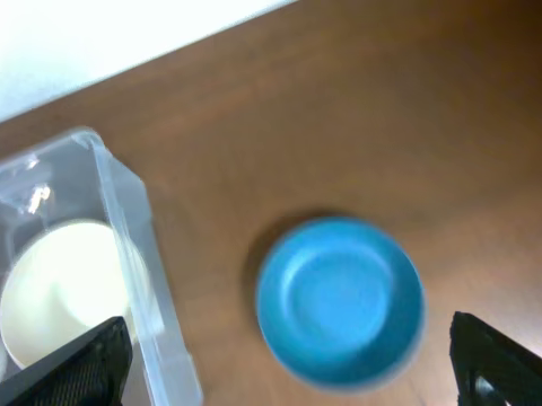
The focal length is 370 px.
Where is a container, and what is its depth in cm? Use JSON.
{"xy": [60, 184], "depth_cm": 52.5}
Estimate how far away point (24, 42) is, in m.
0.513
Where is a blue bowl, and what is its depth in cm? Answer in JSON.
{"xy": [341, 293], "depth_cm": 49.1}
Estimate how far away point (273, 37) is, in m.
0.602
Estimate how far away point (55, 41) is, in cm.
52.8
